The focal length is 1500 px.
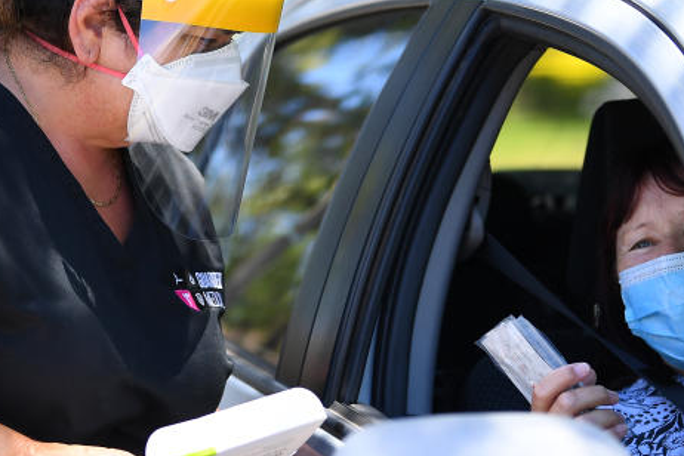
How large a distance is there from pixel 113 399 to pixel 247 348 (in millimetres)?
721

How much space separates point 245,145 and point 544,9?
0.78m

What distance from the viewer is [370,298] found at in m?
2.26

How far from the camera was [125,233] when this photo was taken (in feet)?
7.04

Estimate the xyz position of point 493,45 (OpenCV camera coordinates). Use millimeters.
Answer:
(223, -268, 2206)

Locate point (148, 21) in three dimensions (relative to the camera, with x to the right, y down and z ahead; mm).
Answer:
(-267, -286, 2069)

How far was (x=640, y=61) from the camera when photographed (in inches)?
67.3

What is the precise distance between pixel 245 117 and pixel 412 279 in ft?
1.57

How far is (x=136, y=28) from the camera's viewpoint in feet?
6.81

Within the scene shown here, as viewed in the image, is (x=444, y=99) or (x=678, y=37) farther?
(x=444, y=99)

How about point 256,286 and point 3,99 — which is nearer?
point 3,99

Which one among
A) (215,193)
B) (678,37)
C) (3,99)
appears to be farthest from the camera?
(215,193)

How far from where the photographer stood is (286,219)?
2723mm

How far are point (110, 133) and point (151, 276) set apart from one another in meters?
0.21

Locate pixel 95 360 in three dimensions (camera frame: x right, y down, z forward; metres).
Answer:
(-0.32, 0.17, 1.95)

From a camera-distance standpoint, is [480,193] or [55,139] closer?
[55,139]

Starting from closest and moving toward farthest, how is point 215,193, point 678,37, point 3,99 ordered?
point 678,37, point 3,99, point 215,193

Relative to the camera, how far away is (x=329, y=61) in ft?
9.28

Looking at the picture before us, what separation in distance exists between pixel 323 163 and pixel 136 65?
24.7 inches

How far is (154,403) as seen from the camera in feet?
6.73

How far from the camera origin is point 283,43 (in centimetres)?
309

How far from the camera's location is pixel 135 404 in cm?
202

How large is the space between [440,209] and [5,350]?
740 millimetres
